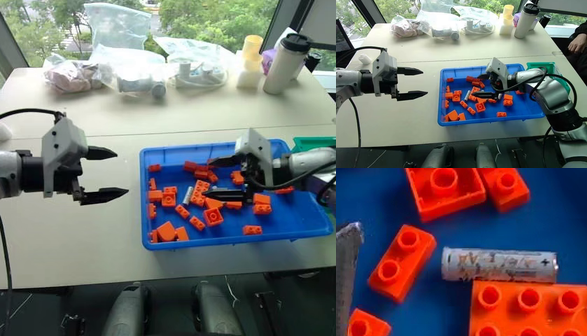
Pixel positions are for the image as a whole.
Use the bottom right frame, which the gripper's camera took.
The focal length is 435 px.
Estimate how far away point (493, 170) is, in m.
0.203
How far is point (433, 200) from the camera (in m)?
0.198
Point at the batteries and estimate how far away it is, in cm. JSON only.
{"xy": [498, 264], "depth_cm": 17.6}
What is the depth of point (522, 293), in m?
0.169
